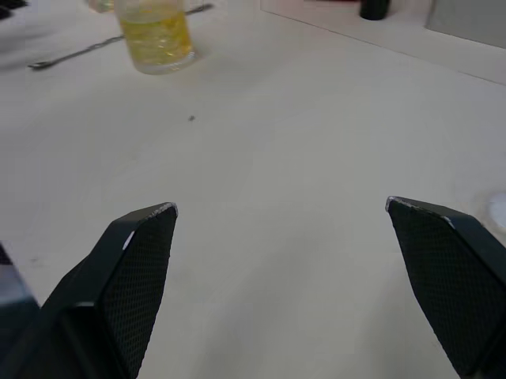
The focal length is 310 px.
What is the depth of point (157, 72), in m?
0.336
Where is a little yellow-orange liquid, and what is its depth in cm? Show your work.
Pixel: (155, 31)
Opposite edges: (127, 44), (186, 29)
Span in pixels = √((186 - 127)² + (44 - 29)²) = 61 px
True span ≈ 6.3 cm
Distance from the camera = focal length · true span / span in pixels = 310 · 6.3 / 61 = 32.0 cm
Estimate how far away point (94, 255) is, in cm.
6.4
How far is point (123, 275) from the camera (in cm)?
6.3
